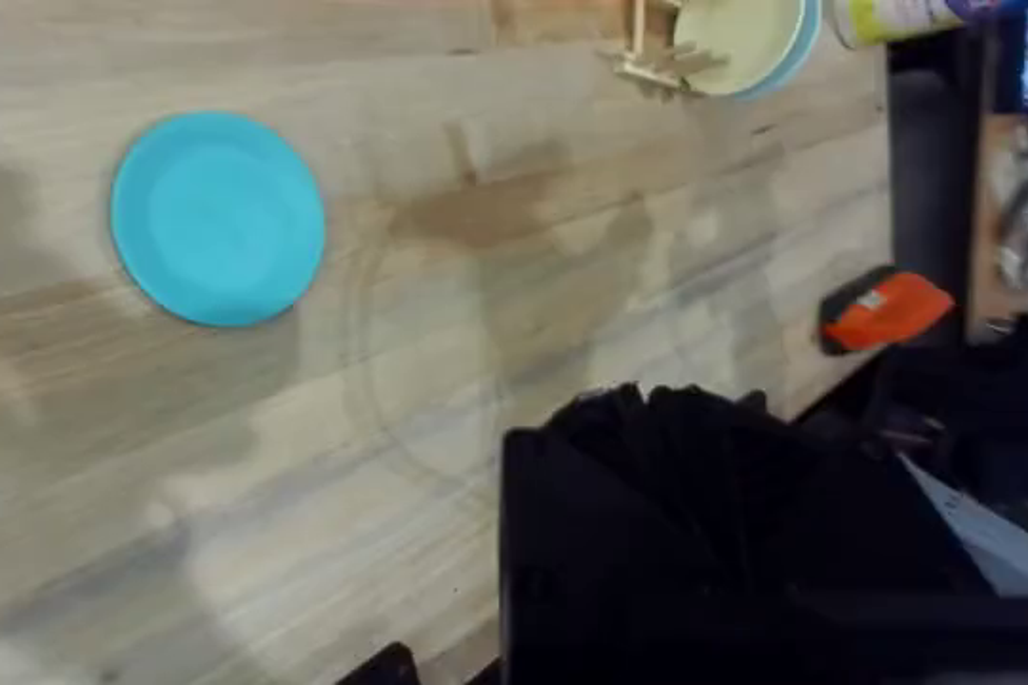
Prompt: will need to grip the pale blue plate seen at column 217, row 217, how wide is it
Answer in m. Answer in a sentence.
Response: The breadth of the pale blue plate seen at column 217, row 217 is about 0.113 m.

